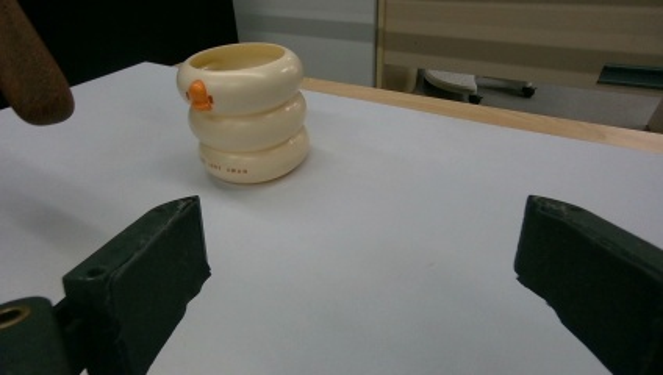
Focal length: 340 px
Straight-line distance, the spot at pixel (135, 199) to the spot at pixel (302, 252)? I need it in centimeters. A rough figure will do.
16 cm

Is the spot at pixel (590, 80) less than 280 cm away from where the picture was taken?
yes

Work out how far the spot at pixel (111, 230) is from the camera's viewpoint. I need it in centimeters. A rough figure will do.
26 cm

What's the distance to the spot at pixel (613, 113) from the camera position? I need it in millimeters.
1677 mm

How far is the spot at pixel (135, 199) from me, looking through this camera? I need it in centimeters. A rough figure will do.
29 cm

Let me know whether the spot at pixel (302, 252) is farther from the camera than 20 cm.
yes

